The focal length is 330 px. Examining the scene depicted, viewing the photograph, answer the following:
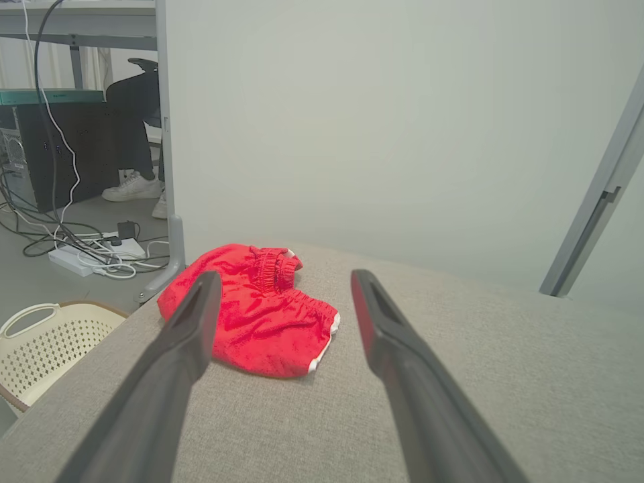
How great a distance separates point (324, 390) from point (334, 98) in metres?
0.62

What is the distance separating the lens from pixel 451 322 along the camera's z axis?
0.38 m

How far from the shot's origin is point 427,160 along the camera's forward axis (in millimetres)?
732

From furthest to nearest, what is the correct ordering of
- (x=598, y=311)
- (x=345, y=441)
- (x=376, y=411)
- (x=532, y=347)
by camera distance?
(x=598, y=311) > (x=532, y=347) > (x=376, y=411) > (x=345, y=441)

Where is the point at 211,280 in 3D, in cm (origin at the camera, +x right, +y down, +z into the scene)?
(-3.2, 1.1, 9.2)

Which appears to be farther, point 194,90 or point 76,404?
point 194,90

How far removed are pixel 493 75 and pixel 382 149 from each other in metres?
0.24

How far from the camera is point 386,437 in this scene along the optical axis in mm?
240

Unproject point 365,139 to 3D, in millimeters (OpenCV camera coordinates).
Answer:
(94, -222, 741)

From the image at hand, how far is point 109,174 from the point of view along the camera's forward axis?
166.1 centimetres

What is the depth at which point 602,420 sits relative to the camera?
0.28 m

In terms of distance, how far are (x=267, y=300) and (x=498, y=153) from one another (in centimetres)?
60.4

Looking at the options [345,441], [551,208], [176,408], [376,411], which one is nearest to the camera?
[176,408]

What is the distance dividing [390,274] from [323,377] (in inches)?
9.27

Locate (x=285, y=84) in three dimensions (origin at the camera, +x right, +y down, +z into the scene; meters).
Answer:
(-0.081, -0.344, 0.731)

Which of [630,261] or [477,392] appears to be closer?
[477,392]

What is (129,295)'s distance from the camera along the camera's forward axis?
97.2cm

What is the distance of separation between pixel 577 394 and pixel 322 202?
0.61 metres

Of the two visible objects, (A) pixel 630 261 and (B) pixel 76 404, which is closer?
(B) pixel 76 404

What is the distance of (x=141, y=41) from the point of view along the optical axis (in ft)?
2.73

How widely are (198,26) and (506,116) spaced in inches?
26.64

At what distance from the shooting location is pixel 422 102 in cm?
69.4

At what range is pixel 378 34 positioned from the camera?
0.66 m
